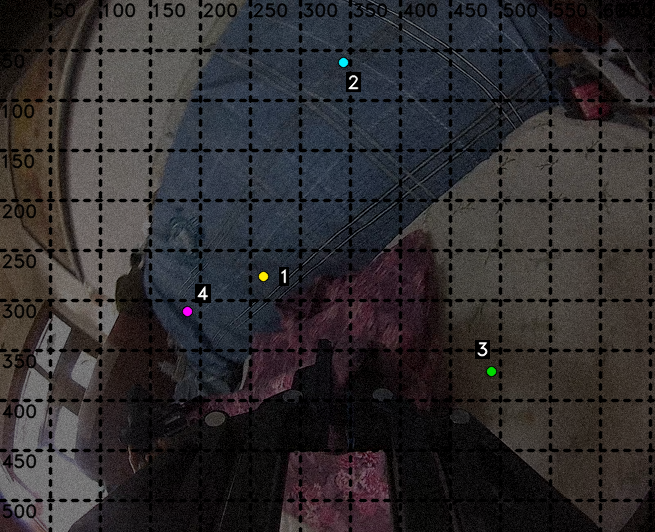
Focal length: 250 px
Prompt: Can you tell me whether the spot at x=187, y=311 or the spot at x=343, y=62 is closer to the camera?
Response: spot at x=343, y=62

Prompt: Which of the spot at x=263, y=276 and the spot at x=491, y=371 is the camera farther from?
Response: spot at x=263, y=276

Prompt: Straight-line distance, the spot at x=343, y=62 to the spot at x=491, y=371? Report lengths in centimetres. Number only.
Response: 32.6

